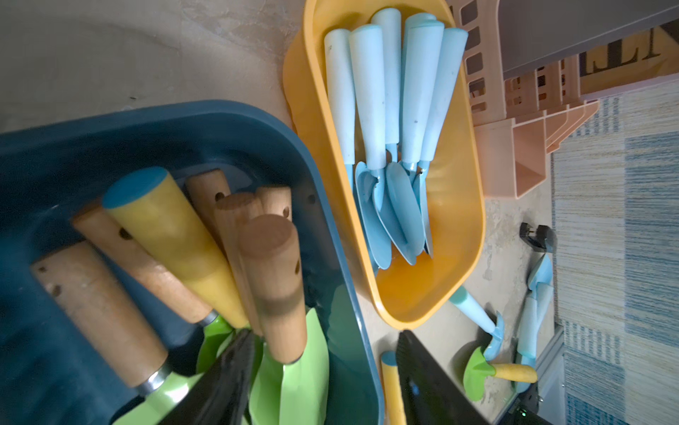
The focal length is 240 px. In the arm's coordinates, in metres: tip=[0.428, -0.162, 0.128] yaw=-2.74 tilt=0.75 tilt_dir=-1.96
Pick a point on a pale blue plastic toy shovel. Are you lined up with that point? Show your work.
Pale blue plastic toy shovel: at (366, 36)
Spot straight below the gripper: (254, 281)
Offset right in the picture ≈ 0.062 m
Offset up in the picture ≈ 0.166 m
Picture right, in the arm's axes = (cos(yaw), sin(yaw)) = (cos(-2.74), sin(-2.74)) = (-0.920, -0.391)
Picture up, in the arm's axes = (-sin(yaw), cos(yaw)) = (0.391, -0.920)
Move = offset right × picture right + offset up × picture up = 0.062 × (-0.920, -0.391) + 0.166 × (0.391, -0.920) = (0.008, -0.177) m
New position = tip + move = (0.428, -0.162) + (0.008, -0.177) = (0.436, -0.339) m
Length of the move = √(0.008² + (-0.177)²) = 0.177 m
Lined up (within 0.02 m)? 0.177 ≥ 0.02, so no
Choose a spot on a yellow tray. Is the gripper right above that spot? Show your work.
Yellow tray: at (408, 291)
Spot straight below the gripper: (254, 281)
Offset right in the picture ≈ 0.132 m
Offset up in the picture ≈ -0.020 m
Picture right, in the arm's axes = (cos(yaw), sin(yaw)) = (cos(-2.74), sin(-2.74)) = (-0.920, -0.391)
Picture up, in the arm's axes = (-sin(yaw), cos(yaw)) = (0.391, -0.920)
Move = offset right × picture right + offset up × picture up = 0.132 × (-0.920, -0.391) + (-0.020) × (0.391, -0.920) = (-0.129, -0.033) m
New position = tip + move = (0.428, -0.162) + (-0.129, -0.033) = (0.299, -0.195) m
Length of the move = √((-0.129)² + (-0.033)²) = 0.133 m
Lined up (within 0.02 m)? 0.133 ≥ 0.02, so no
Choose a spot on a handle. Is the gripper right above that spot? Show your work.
Handle: at (71, 273)
Spot straight below the gripper: (254, 281)
Offset right in the picture ≈ -0.091 m
Offset up in the picture ≈ 0.022 m
Picture right, in the arm's axes = (cos(yaw), sin(yaw)) = (cos(-2.74), sin(-2.74)) = (-0.920, -0.391)
Picture up, in the arm's axes = (-sin(yaw), cos(yaw)) = (0.391, -0.920)
Move = offset right × picture right + offset up × picture up = -0.091 × (-0.920, -0.391) + 0.022 × (0.391, -0.920) = (0.092, 0.015) m
New position = tip + move = (0.428, -0.162) + (0.092, 0.015) = (0.520, -0.147) m
Length of the move = √(0.092² + 0.015²) = 0.093 m
Lined up (within 0.02 m)? 0.093 ≥ 0.02, so no
